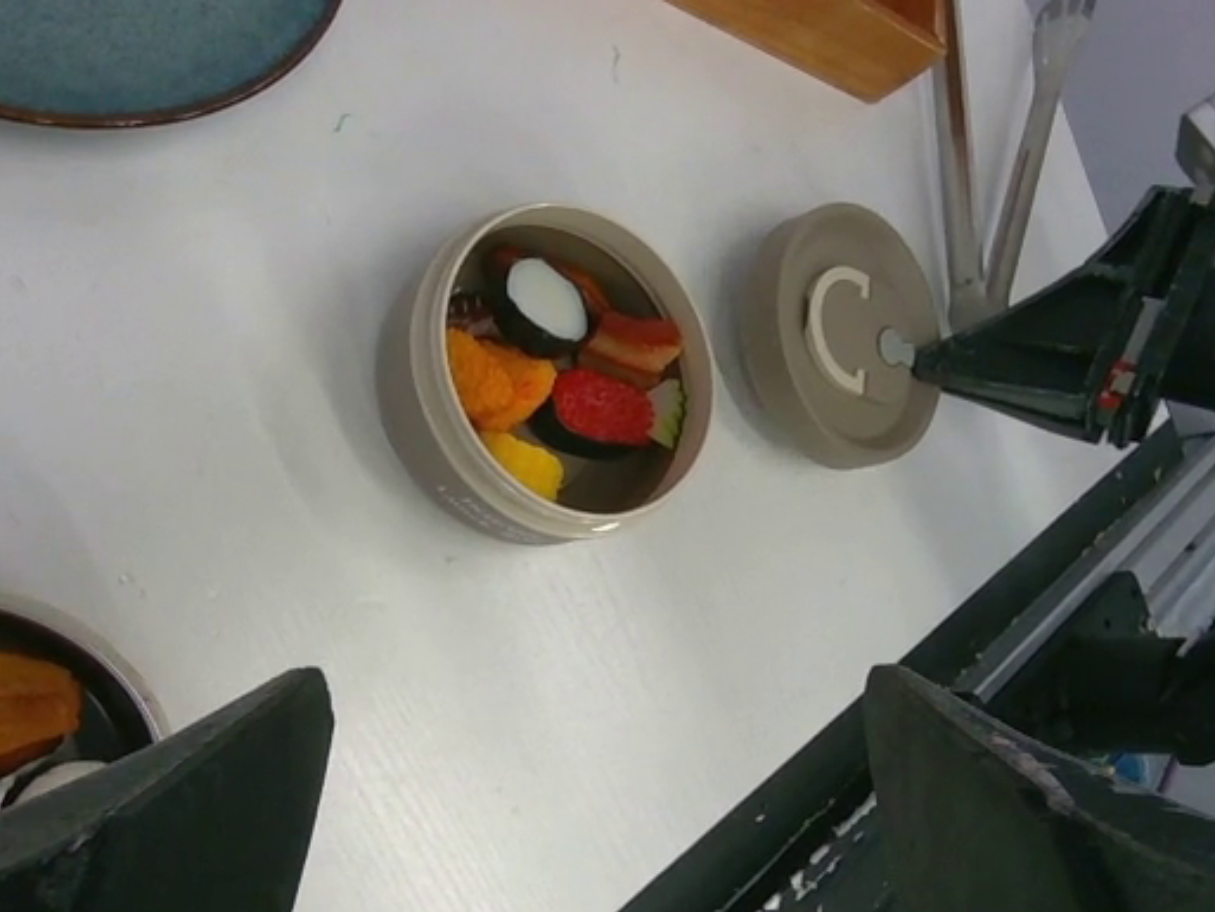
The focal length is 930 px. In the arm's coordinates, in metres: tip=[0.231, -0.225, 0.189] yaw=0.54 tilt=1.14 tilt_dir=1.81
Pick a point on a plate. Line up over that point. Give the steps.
Plate: pixel (31, 60)
Where the gripper would land: (299, 707)
Gap right in the image ≈ -0.091 m
Gap up in the image ≈ 0.181 m
Image right, in the arm's axes = (cos(yaw), sin(yaw)) = (cos(0.54), sin(0.54)) = (0.858, 0.514)
Image up, in the arm's axes = (-sin(yaw), cos(yaw)) = (-0.514, 0.858)
Move = gap right * image right + gap up * image up = -0.091 * (0.858, 0.514) + 0.181 * (-0.514, 0.858) = (-0.171, 0.109) m
New position = tip + move = (0.231, -0.225) + (-0.171, 0.109) = (0.060, -0.116) m
Length of the move = sqrt((-0.171)^2 + 0.109^2) = 0.203 m
Lined up before the move (within 0.02 m)? 0.203 >= 0.02, so no
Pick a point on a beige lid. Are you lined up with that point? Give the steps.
Beige lid: pixel (837, 318)
Where the gripper would land: (299, 707)
Gap right in the image ≈ 0.214 m
Gap up in the image ≈ 0.169 m
Image right, in the arm's axes = (cos(yaw), sin(yaw)) = (cos(0.54), sin(0.54)) = (0.858, 0.514)
Image up, in the arm's axes = (-sin(yaw), cos(yaw)) = (-0.514, 0.858)
Move = gap right * image right + gap up * image up = 0.214 * (0.858, 0.514) + 0.169 * (-0.514, 0.858) = (0.097, 0.255) m
New position = tip + move = (0.231, -0.225) + (0.097, 0.255) = (0.328, 0.030) m
Length of the move = sqrt(0.097^2 + 0.255^2) = 0.273 m
Lined up (within 0.02 m)? 0.273 >= 0.02, so no
